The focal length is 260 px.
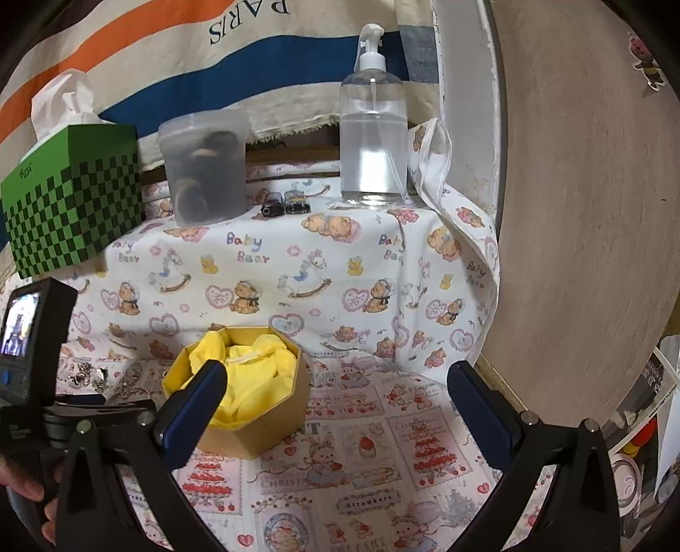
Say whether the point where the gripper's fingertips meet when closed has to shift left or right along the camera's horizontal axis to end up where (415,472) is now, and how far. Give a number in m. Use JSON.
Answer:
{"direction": "right", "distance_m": 0.057}

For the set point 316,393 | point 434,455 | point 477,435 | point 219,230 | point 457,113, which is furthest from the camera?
point 457,113

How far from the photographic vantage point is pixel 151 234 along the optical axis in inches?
7.60

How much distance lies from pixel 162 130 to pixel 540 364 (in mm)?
406

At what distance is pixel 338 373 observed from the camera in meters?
0.249

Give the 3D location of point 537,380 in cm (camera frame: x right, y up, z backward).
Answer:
(19.4, -9.2, -18.6)

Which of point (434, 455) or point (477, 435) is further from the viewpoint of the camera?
point (434, 455)

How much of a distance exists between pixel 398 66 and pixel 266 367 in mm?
323

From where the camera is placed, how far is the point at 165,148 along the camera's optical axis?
170 mm

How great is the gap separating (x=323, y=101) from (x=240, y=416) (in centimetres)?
30.7

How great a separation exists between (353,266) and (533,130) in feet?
0.727

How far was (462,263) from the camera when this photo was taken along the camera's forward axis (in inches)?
10.00

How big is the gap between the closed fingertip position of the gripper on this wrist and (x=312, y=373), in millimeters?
129

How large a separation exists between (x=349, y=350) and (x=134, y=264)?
0.791ft

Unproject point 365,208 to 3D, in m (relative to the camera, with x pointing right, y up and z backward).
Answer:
(0.025, 0.071, -0.230)

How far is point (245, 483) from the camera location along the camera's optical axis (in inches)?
5.32

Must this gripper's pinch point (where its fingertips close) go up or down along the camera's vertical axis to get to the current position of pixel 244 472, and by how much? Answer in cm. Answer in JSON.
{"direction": "down", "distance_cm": 9.8}

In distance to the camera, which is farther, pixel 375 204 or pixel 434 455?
pixel 375 204

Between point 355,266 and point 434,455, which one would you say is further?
point 355,266

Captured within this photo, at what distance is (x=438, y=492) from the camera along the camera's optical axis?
0.437ft

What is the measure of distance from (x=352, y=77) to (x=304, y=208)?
0.148 meters

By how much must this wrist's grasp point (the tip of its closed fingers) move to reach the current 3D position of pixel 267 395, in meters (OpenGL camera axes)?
(-0.055, -0.047, -0.052)

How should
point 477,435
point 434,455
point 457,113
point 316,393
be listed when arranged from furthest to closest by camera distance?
point 457,113 > point 316,393 > point 434,455 > point 477,435

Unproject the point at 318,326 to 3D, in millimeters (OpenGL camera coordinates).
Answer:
(-19, -40, -256)

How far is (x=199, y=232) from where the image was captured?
0.645 ft

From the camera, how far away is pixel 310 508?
120 millimetres

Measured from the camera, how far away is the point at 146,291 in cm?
20.6
